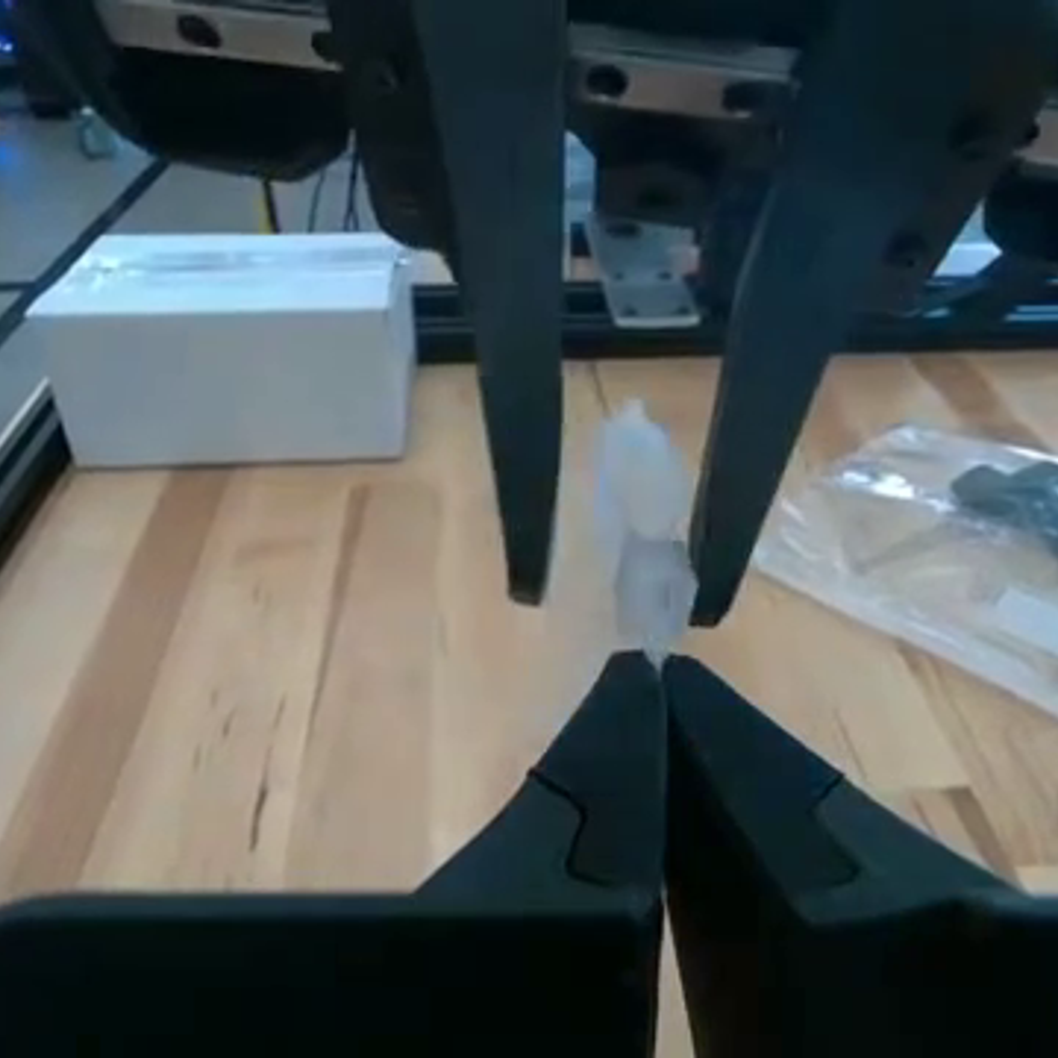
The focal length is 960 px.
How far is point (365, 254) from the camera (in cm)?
46.6
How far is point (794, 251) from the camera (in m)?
0.124
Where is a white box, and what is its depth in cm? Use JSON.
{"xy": [233, 351], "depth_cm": 42.3}
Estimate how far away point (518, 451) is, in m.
0.127
